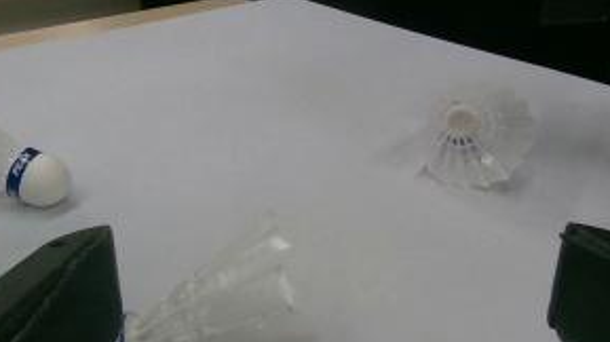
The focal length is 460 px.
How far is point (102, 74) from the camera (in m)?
0.36
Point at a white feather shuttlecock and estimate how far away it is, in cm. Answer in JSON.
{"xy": [484, 131], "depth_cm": 28.6}
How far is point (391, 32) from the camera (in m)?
0.52
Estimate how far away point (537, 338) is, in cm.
19.1
